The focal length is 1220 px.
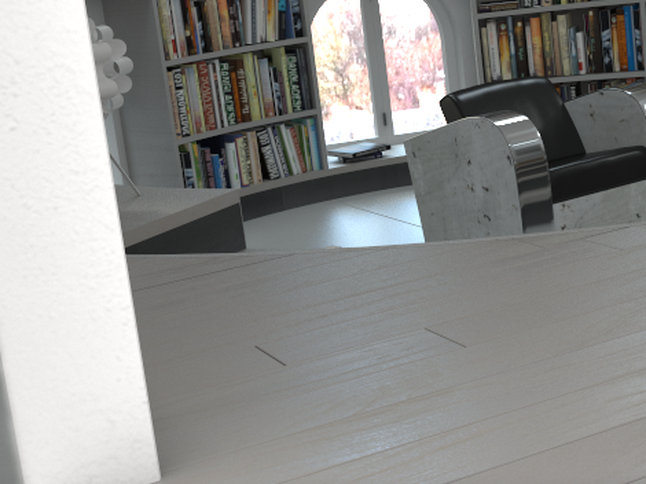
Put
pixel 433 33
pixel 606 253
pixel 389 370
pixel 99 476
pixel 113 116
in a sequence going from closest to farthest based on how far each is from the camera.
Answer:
1. pixel 99 476
2. pixel 389 370
3. pixel 606 253
4. pixel 113 116
5. pixel 433 33

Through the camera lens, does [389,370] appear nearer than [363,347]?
Yes

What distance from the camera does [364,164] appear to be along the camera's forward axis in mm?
6740

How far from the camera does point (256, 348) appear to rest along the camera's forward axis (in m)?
1.97

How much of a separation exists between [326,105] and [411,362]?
3156 centimetres

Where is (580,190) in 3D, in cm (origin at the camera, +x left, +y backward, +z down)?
(-96, -452, -19)

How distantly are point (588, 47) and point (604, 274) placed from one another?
4.67 meters

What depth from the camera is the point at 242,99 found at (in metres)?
6.38

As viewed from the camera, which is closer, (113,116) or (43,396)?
(43,396)

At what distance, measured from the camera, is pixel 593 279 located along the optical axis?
6.91 feet

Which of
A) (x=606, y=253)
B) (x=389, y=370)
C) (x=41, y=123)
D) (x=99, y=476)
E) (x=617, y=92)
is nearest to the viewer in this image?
(x=41, y=123)

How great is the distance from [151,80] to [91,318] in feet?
15.4

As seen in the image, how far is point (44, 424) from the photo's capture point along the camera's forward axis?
56.6 inches

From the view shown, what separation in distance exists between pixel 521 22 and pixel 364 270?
4548 mm

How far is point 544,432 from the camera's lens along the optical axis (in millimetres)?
1498

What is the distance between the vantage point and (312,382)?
1.78m

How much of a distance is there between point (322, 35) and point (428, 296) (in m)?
31.2

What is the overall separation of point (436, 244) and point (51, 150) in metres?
1.24

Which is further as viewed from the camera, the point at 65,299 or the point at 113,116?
the point at 113,116

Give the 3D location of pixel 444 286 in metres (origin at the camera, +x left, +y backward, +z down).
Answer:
(-0.22, -2.18, 0.08)

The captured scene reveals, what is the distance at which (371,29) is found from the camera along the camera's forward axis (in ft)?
23.1

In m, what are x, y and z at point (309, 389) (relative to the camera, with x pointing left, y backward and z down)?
(0.02, -1.75, 0.21)

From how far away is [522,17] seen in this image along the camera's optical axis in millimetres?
6780
